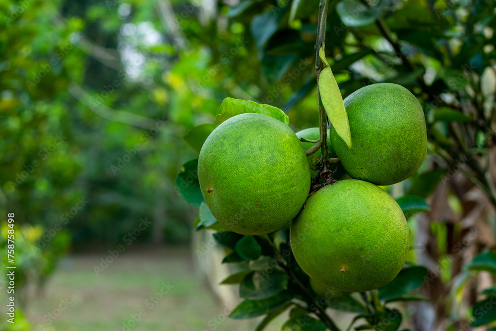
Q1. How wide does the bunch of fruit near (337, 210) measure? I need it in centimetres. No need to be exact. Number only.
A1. 23

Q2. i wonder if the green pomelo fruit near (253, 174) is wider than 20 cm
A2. Nope.

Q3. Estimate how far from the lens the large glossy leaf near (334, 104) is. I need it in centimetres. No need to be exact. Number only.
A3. 62

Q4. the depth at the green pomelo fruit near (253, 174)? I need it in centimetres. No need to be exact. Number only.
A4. 64

